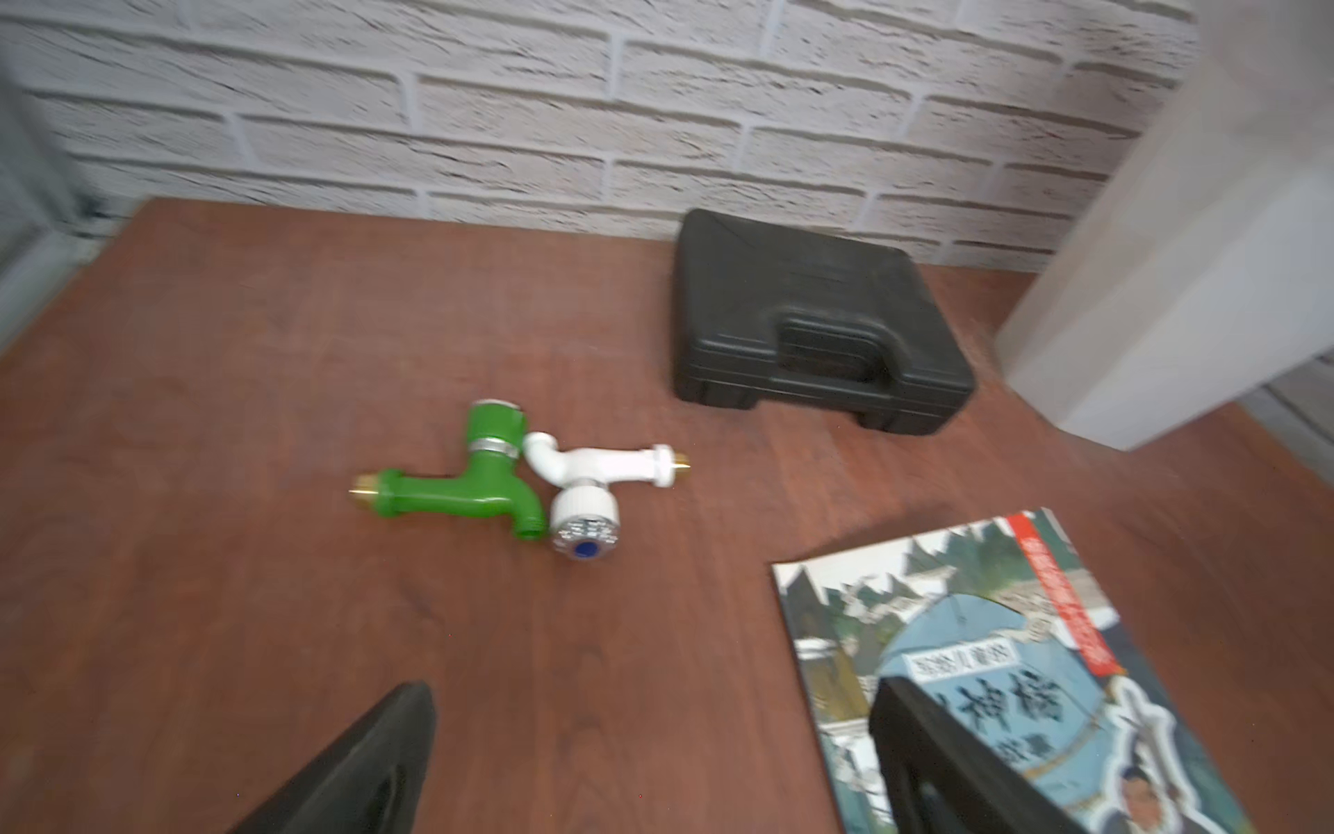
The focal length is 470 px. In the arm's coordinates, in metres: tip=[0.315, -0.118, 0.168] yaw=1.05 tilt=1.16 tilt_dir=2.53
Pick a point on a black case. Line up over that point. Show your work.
Black case: pixel (808, 317)
Going straight down, the gripper lands at: (590, 767)
Offset right in the image: about 0.142 m
Offset up in the image: about 0.274 m
Image right, in the arm's axes = (cos(yaw), sin(yaw)) = (cos(1.05), sin(1.05)) = (0.498, 0.867)
Image up, in the arm's axes = (-sin(yaw), cos(yaw)) = (-0.867, 0.498)
Move = offset right * image right + offset up * image up = 0.142 * (0.498, 0.867) + 0.274 * (-0.867, 0.498) = (-0.167, 0.260) m
Goal = tip + move = (0.315, -0.118) + (-0.167, 0.260) = (0.148, 0.142) m
Distance to move = sqrt((-0.167)^2 + 0.260^2) = 0.309 m
Lined up before moving (within 0.02 m)? 0.309 >= 0.02, so no
